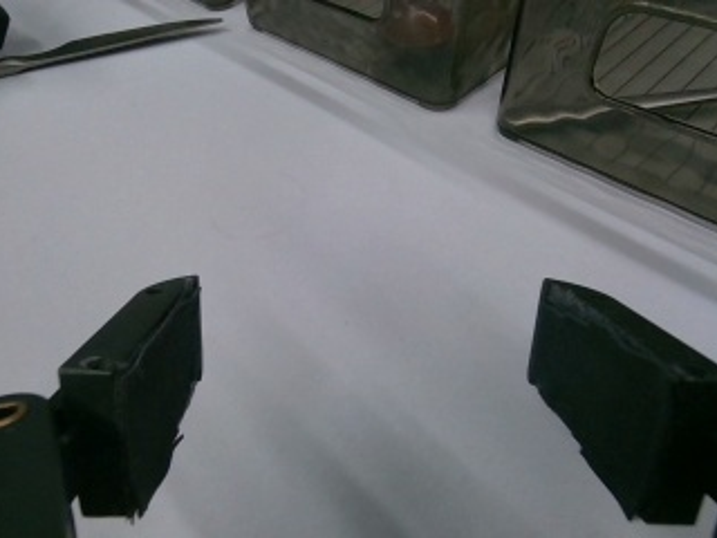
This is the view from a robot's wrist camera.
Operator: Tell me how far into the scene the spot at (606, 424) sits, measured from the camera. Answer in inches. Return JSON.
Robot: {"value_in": 3.1}
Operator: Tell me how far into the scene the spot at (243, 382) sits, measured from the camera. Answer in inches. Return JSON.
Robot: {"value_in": 5.7}
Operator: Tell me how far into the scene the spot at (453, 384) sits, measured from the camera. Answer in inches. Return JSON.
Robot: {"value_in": 5.6}
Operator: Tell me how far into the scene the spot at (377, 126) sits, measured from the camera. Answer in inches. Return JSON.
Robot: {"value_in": 8.7}
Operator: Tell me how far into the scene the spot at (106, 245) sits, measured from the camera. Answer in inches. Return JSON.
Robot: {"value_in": 7.2}
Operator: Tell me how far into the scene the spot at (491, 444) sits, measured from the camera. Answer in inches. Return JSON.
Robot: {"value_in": 5.2}
